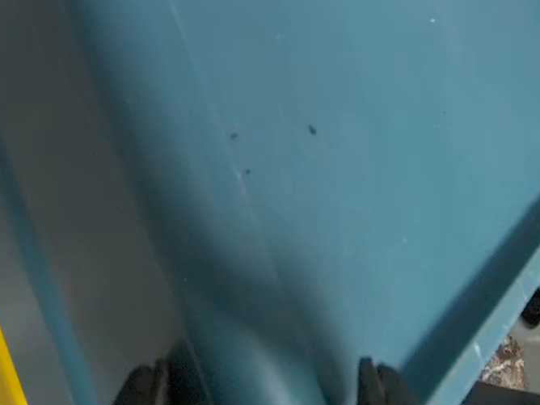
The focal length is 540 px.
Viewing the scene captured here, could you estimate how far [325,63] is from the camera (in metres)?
0.117

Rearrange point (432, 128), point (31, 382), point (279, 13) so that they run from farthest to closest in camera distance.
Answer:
point (31, 382), point (432, 128), point (279, 13)

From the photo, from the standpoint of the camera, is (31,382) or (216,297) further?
(31,382)

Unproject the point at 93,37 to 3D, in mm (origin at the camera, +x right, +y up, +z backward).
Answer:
(-28, 25, -85)

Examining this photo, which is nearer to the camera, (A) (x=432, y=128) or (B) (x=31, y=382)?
(A) (x=432, y=128)

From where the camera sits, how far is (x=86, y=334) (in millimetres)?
132

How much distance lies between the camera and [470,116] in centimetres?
15.0

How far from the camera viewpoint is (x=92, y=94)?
8.9 centimetres

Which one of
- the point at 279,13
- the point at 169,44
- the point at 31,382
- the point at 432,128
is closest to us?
the point at 169,44

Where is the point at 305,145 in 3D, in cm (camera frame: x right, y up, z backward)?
(0.7, 1.1, -11.0)

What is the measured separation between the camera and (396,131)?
129mm

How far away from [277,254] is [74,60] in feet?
0.155

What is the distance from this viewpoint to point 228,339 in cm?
9.1

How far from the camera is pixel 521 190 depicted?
16.0 cm

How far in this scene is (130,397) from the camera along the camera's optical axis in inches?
3.46

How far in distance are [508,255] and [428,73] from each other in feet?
0.163

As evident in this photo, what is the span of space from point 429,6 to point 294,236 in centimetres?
8.1

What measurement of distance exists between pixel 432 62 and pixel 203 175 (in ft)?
0.272

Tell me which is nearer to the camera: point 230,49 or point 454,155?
point 230,49

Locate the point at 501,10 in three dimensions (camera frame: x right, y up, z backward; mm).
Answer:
(77, 60, -171)

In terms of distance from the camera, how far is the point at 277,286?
95 millimetres

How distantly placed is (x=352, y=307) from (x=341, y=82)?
4.4 cm
